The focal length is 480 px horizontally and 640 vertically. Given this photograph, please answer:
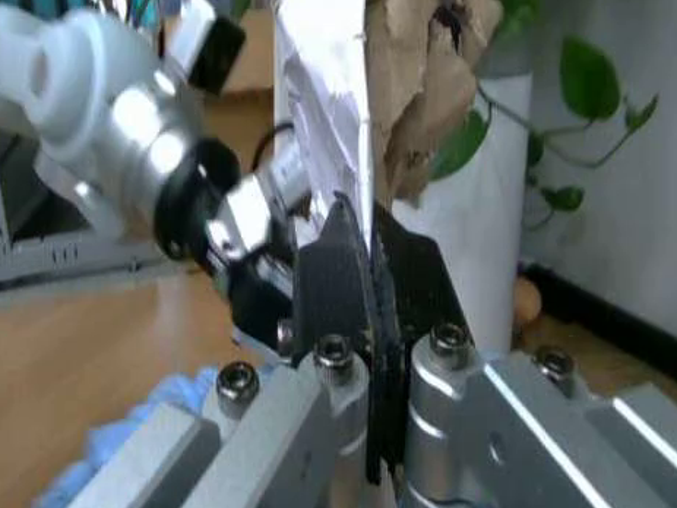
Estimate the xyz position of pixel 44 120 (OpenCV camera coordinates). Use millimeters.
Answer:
(-207, -70, 316)

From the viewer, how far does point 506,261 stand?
0.849 meters

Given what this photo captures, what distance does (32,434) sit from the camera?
80.0cm

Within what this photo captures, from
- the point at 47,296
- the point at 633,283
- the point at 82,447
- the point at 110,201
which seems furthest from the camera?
the point at 47,296

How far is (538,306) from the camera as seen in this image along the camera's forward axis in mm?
1047

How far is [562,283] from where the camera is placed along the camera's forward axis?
1094mm

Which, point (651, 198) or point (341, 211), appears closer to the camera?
point (341, 211)

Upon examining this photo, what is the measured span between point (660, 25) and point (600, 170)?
0.226 m

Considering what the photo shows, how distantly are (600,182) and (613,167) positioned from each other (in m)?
0.036

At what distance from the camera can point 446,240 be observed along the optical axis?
0.789 metres

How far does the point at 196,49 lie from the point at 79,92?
0.291 feet

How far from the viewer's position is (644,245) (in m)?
0.929

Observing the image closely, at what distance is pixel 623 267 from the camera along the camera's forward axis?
97.2cm

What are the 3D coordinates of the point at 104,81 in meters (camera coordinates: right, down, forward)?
(-0.163, -0.090, 0.314)

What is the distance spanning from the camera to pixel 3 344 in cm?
106.3

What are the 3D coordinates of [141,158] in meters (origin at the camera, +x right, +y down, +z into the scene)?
(-0.133, -0.048, 0.309)

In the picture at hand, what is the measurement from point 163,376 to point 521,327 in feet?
2.485

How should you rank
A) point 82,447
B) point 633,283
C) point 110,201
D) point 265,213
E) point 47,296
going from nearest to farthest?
1. point 265,213
2. point 110,201
3. point 82,447
4. point 633,283
5. point 47,296

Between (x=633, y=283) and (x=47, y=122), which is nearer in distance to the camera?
(x=47, y=122)

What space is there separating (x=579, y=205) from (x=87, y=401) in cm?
104.7

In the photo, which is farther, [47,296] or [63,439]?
[47,296]

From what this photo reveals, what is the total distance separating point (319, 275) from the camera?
4.51 inches

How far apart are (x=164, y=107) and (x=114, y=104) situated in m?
0.037
